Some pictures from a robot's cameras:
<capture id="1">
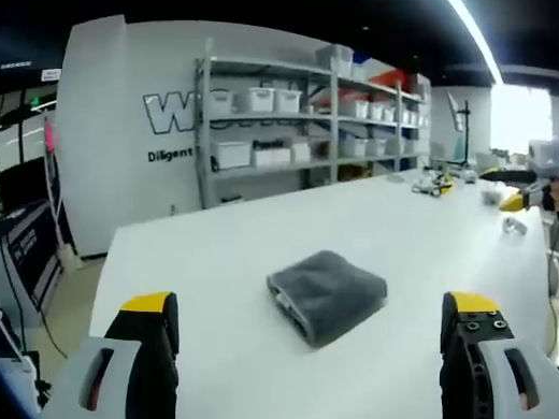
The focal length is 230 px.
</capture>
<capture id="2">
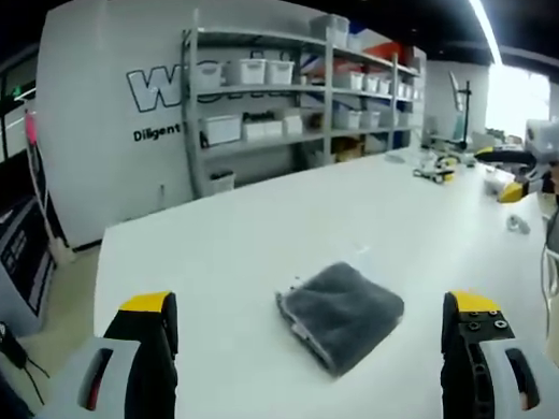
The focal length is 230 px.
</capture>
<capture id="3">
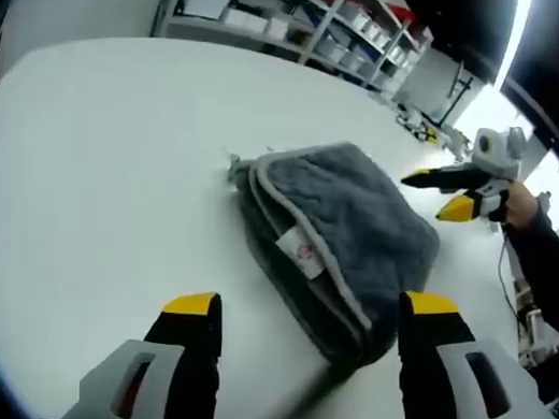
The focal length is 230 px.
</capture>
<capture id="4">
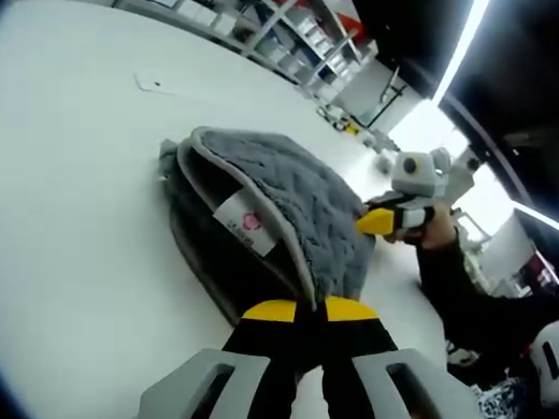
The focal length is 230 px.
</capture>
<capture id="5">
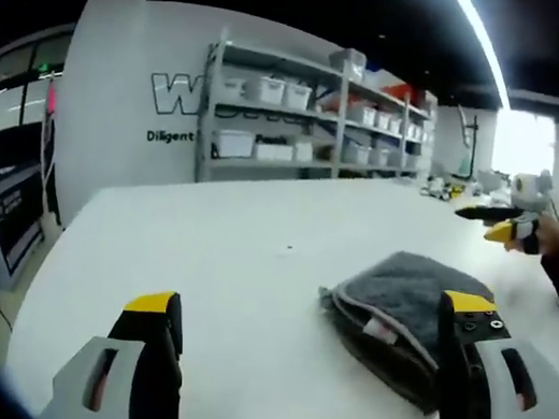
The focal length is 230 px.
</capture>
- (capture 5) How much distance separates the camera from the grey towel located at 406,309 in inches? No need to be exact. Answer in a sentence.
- That's 7 inches.
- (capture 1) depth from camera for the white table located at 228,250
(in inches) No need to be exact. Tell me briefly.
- About 25 inches.
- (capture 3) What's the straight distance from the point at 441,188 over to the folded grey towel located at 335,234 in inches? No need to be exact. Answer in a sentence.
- It's about 11 inches.
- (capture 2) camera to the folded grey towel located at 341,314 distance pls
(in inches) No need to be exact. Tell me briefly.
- Roughly 13 inches.
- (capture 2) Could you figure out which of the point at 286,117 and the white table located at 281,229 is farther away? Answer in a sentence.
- That would be the point at 286,117.
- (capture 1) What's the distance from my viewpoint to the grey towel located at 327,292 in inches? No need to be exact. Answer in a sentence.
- The grey towel located at 327,292 sits about 14 inches away.
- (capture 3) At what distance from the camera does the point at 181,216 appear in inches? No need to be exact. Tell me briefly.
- Around 7 inches.
